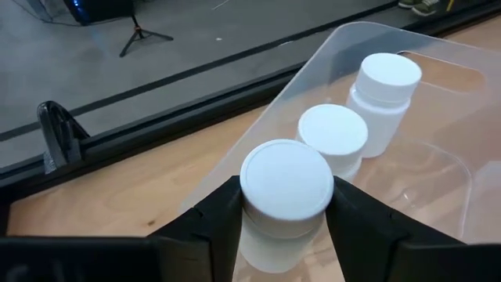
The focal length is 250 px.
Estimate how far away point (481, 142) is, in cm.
20.4
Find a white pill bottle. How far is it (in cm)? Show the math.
Location: (388, 77)
Opposite edges: (349, 91), (403, 115)
Apparent span = sqrt((403 - 349)**2 + (115 - 91)**2) = 59 px
Actual span ~ 3.7 cm
Distance = focal length * actual span / apparent span = 250 * 3.7 / 59 = 15.7 cm
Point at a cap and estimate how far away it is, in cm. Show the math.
Location: (286, 175)
Opposite edges: (286, 139), (286, 237)
Apparent span = 237 - 139 = 98 px
Actual span ~ 3.7 cm
Distance = focal length * actual span / apparent span = 250 * 3.7 / 98 = 9.4 cm
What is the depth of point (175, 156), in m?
0.213
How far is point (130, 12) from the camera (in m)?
2.031
